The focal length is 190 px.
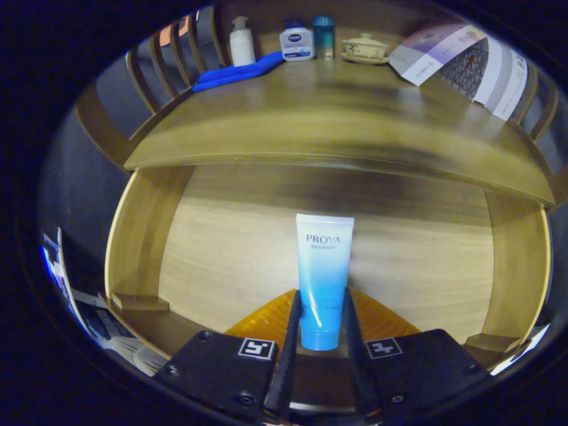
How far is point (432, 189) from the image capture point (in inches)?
7.40

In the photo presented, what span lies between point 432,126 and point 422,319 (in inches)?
8.95

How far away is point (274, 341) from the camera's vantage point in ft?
0.227

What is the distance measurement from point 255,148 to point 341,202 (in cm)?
12.7

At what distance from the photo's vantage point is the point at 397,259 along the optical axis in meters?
0.170

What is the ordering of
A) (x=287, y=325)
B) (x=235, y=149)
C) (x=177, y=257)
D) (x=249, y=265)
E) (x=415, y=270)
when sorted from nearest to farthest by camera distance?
1. (x=287, y=325)
2. (x=235, y=149)
3. (x=415, y=270)
4. (x=249, y=265)
5. (x=177, y=257)

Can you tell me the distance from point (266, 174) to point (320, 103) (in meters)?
0.134

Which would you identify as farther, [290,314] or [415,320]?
[415,320]

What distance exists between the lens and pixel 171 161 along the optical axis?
0.154 metres

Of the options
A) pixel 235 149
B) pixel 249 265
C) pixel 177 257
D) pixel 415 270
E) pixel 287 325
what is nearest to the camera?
pixel 287 325

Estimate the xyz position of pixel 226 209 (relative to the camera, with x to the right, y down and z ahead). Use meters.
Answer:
(-0.078, -0.006, 0.246)

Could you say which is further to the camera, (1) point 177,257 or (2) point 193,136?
(1) point 177,257

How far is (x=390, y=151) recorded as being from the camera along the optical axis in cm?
10.3

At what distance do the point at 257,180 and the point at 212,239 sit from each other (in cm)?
10.7

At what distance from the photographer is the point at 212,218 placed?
24.6cm

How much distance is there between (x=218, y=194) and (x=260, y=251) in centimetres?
11.2

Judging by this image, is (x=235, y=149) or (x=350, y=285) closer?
(x=235, y=149)

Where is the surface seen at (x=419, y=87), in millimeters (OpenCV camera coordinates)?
(162, -198, 145)

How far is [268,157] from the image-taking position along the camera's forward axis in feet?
0.403

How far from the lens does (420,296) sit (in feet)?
0.475

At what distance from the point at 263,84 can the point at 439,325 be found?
0.408 meters

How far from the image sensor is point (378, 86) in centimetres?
15.1

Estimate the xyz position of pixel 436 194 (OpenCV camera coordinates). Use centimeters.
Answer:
(19.0, -2.9, 18.4)
